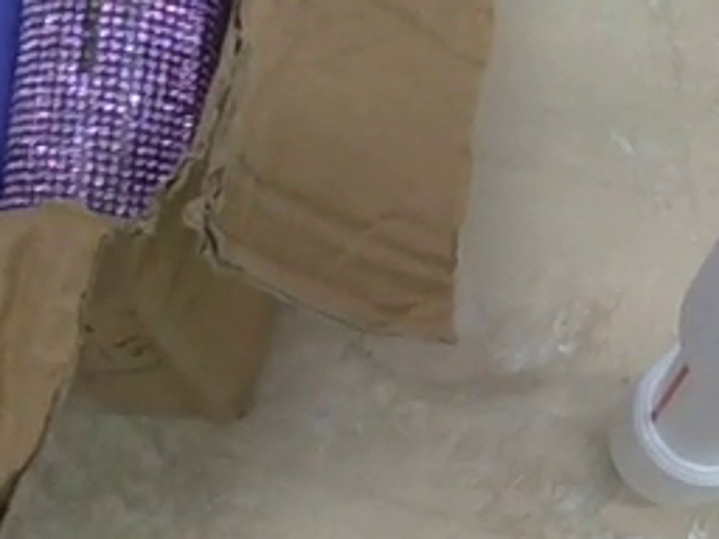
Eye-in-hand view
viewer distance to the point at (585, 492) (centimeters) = 31.1
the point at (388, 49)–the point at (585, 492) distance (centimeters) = 13.8
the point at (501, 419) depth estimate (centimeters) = 31.9
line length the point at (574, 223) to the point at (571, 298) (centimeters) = 2.2
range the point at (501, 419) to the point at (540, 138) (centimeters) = 8.1
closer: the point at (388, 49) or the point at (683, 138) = point at (388, 49)
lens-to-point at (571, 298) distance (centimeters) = 32.9
